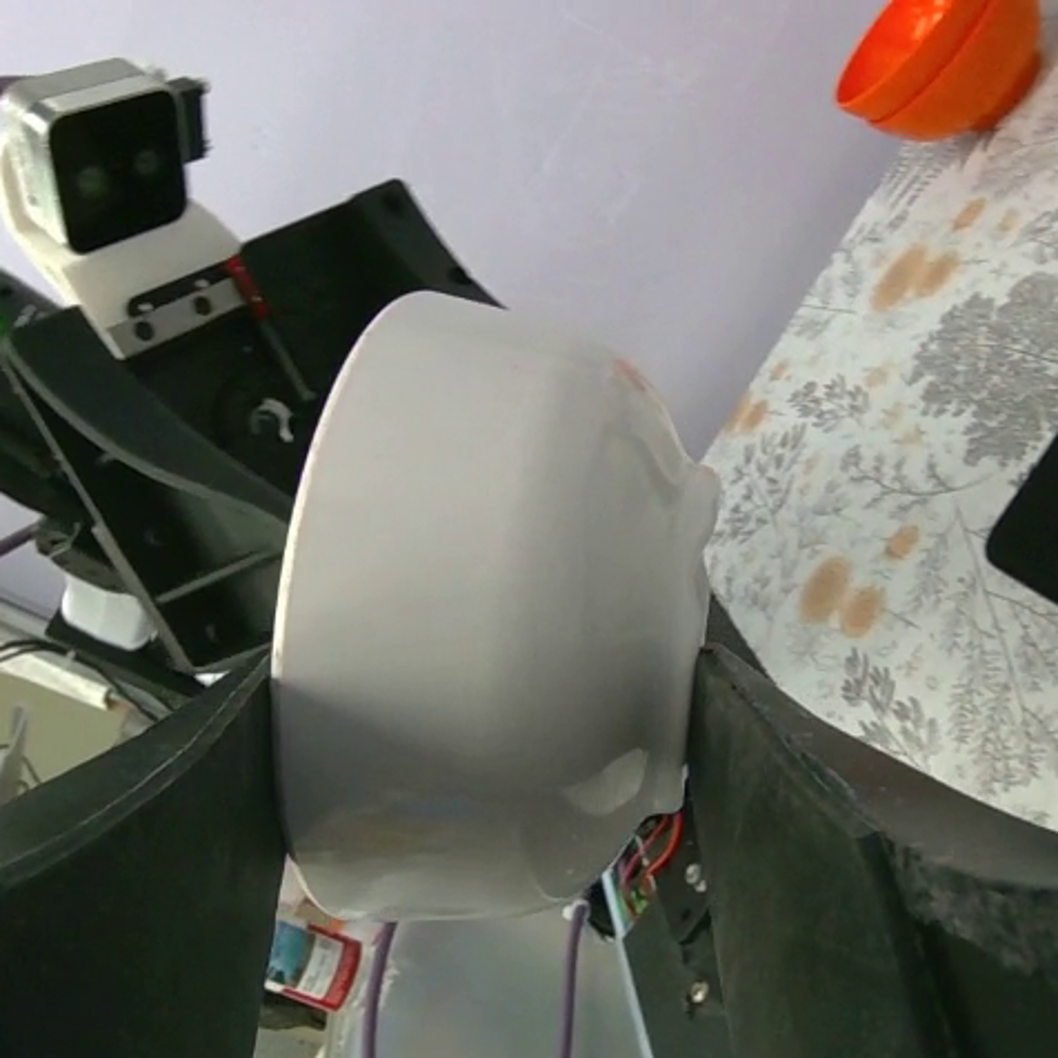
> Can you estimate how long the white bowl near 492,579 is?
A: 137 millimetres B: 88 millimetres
B
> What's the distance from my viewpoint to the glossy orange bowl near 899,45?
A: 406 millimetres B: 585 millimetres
B
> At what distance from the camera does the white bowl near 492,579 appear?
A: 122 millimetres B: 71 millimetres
A
